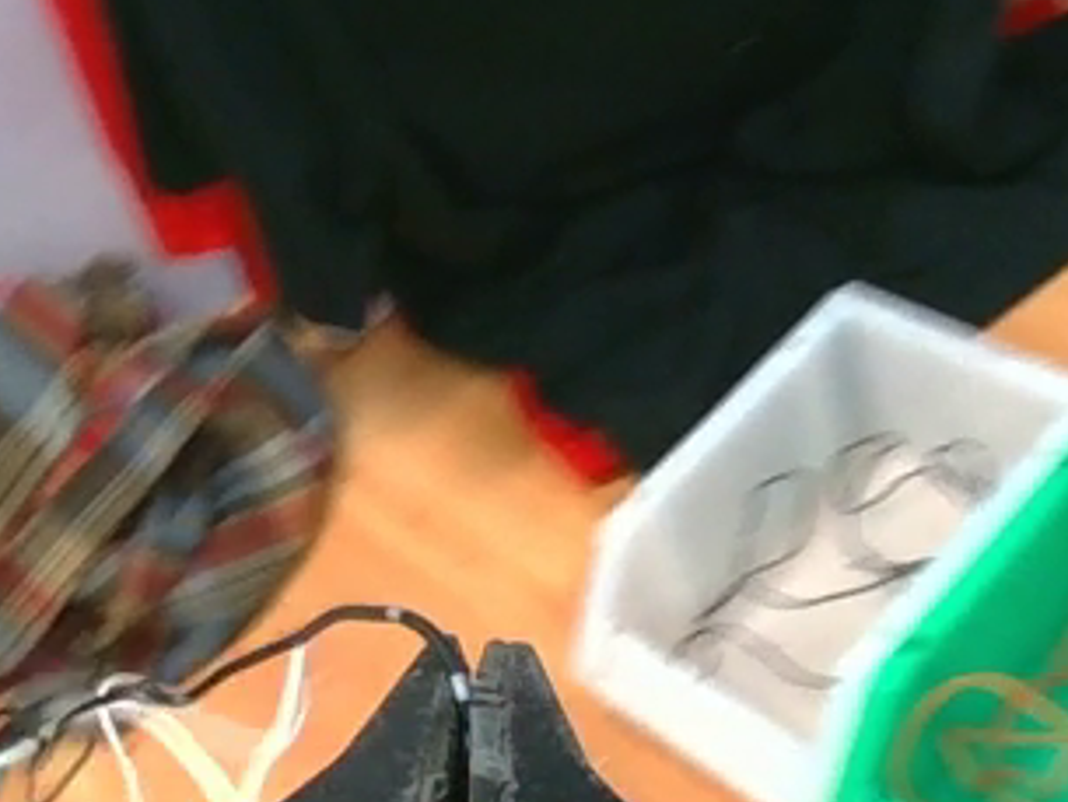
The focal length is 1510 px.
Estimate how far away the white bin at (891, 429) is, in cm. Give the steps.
Real size ≈ 18.7 cm
Opposite edges: (667, 740), (951, 323)
Apparent size = √((951 − 667)² + (740 − 323)²) = 505 px
Depth = focal length × real size / apparent size = 1510 × 18.7 / 505 = 55.9 cm
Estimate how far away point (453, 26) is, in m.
0.608
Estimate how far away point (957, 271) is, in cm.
67.8
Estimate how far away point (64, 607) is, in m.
0.661
